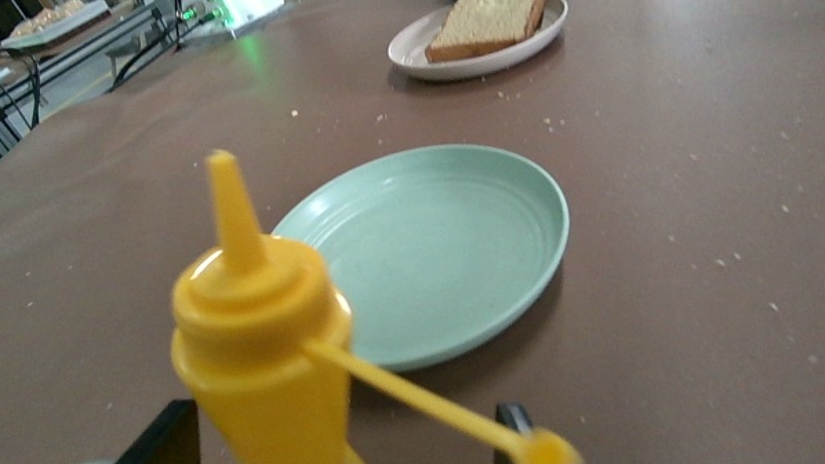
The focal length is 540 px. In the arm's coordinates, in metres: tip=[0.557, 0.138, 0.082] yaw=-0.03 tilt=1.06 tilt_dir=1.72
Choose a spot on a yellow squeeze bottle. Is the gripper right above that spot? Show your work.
Yellow squeeze bottle: at (260, 296)
Where the gripper would land: (352, 416)
Error right in the picture ≈ 0.000 m
Error up in the picture ≈ -0.006 m (measured parallel to the ground, though from here the point appears above the landing spot)
Picture right, in the arm's axes = (cos(yaw), sin(yaw)) = (cos(-0.03), sin(-0.03)) = (1.000, -0.030)
Picture up, in the arm's axes = (-sin(yaw), cos(yaw)) = (0.030, 1.000)
Move = error right × picture right + error up × picture up = 0.000 × (1.000, -0.030) + (-0.006) × (0.030, 1.000) = (0.000, -0.006) m
Goal = tip + move = (0.557, 0.138) + (0.000, -0.006) = (0.557, 0.132) m
Distance to move = √(0.000² + (-0.006)²) = 0.006 m
Lined up (within 0.02 m)? 0.006 < 0.02, so yes
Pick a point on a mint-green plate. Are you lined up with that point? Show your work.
Mint-green plate: at (440, 239)
Where the gripper would land: (352, 416)
Error right in the picture ≈ 0.024 m
Error up in the picture ≈ 0.177 m
Picture right, in the arm's axes = (cos(yaw), sin(yaw)) = (cos(-0.03), sin(-0.03)) = (1.000, -0.030)
Picture up, in the arm's axes = (-sin(yaw), cos(yaw)) = (0.030, 1.000)
Move = error right × picture right + error up × picture up = 0.024 × (1.000, -0.030) + 0.177 × (0.030, 1.000) = (0.029, 0.176) m
Goal = tip + move = (0.557, 0.138) + (0.029, 0.176) = (0.586, 0.314) m
Distance to move = √(0.029² + 0.176²) = 0.178 m
Lined up (within 0.02 m)? 0.178 ≥ 0.02, so no
